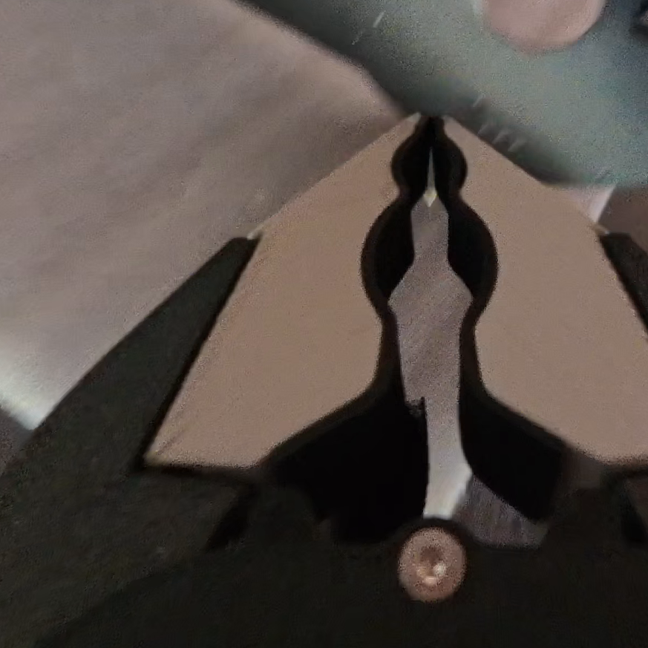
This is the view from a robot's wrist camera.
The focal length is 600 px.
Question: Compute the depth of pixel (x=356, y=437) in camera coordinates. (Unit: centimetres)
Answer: 7.4 cm.

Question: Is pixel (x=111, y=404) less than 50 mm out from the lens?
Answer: No.

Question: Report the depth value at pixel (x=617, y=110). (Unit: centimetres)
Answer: 17.0 cm.

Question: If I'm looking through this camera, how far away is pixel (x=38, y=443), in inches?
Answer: 3.0 in.

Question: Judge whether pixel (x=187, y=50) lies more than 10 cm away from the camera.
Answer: Yes.

